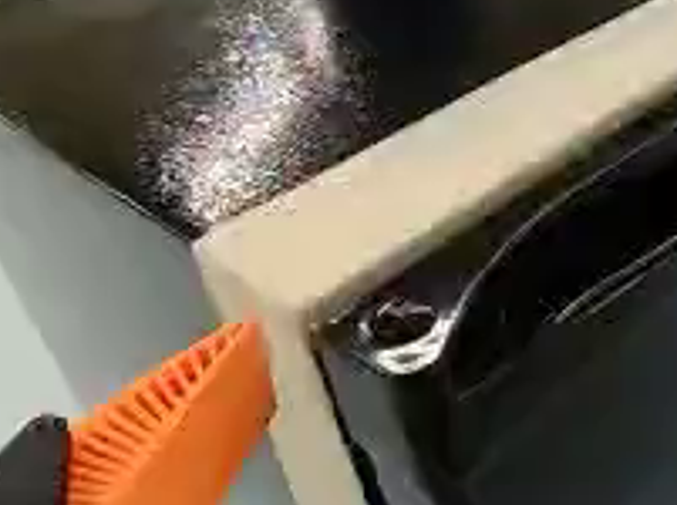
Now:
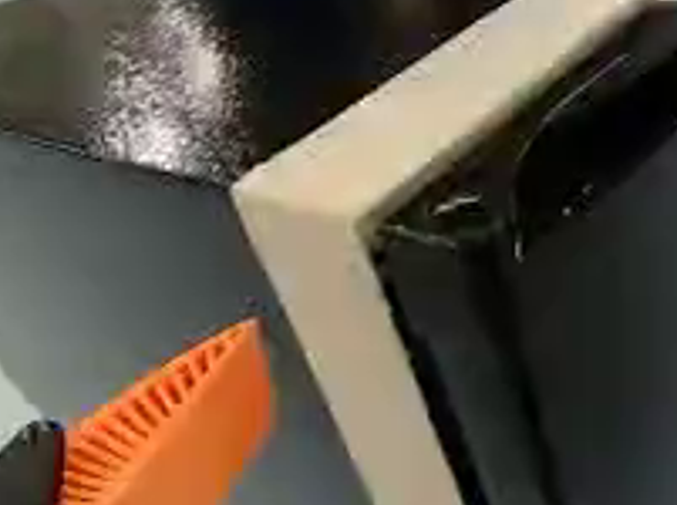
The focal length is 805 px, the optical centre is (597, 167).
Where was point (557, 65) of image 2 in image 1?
[571, 144]
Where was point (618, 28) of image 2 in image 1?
[650, 104]
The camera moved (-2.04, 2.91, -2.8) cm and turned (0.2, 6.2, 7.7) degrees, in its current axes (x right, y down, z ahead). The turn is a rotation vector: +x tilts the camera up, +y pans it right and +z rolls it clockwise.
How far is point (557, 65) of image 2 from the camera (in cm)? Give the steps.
Match in image 1: (571, 144)
Lens distortion: small
With the camera's turn undone = (571, 144) rotated by (-0.2, -6.2, -7.7) degrees = (481, 156)
Shift in y = 156 - 65 = 91 px
Pixels from centre = 156 - 167 = -11 px
Depth = (focal length × move down - pixels from centre × move ahead) / shift = (805 × 2.91 - (-11) × (-2.8)) / 91 = (2342.55 - 30.8) / 91 = 2311.75 / 91 = 25.4 cm
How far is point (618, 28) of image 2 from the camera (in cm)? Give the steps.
Match in image 1: (650, 104)
Lens distortion: small
With the camera's turn undone = (650, 104) rotated by (-0.2, -6.2, -7.7) degrees = (554, 106)
Shift in y = 106 - 28 = 78 px
Pixels from centre = 106 - 167 = -61 px
Depth = (focal length × move down - pixels from centre × move ahead) / shift = (805 × 2.91 - (-61) × (-2.8)) / 78 = (2342.55 - 170.8) / 78 = 2171.75 / 78 = 27.8 cm
